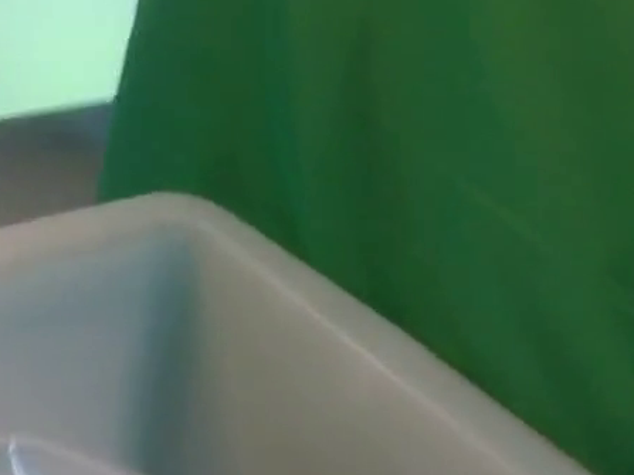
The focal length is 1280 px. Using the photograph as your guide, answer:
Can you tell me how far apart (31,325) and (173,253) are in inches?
2.84

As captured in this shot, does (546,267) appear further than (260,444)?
No

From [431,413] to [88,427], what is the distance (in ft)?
0.56

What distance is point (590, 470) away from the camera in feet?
1.51

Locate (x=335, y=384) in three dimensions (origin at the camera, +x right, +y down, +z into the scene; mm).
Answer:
(7, 58, 512)

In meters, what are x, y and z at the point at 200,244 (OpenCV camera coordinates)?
(-0.050, 0.003, 0.554)

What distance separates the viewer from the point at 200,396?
57.5 centimetres

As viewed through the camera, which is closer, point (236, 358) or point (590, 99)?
point (590, 99)

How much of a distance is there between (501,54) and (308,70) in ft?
0.31

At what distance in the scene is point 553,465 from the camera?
461 millimetres

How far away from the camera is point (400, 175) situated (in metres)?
0.50

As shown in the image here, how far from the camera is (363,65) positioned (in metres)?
0.51

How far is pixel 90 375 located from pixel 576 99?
23.5 centimetres

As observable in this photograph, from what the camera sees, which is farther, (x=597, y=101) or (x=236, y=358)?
(x=236, y=358)

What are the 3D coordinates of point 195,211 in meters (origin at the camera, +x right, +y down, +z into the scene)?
(-0.053, -0.011, 0.561)

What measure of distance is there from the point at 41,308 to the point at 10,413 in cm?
5.2

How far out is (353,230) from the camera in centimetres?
52.4

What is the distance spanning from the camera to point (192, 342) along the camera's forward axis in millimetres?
569

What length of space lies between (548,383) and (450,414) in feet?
0.12

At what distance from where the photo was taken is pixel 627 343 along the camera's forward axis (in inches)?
17.51

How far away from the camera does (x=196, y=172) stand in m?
0.59
